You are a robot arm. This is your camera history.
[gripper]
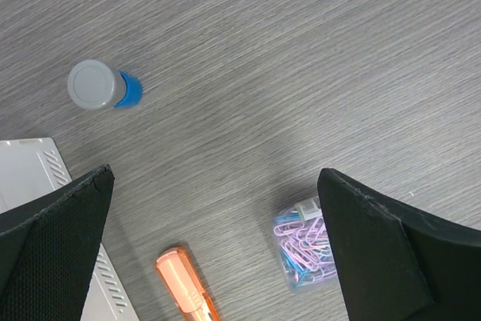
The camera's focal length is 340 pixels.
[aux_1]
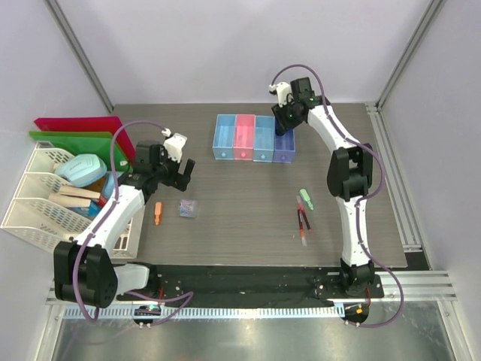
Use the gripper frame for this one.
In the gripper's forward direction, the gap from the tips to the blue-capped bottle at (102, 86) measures 7.8 centimeters.
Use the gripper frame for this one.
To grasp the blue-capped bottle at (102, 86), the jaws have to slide left.
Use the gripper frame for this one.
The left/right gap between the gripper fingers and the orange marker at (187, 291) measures 2.7 centimeters to the left.
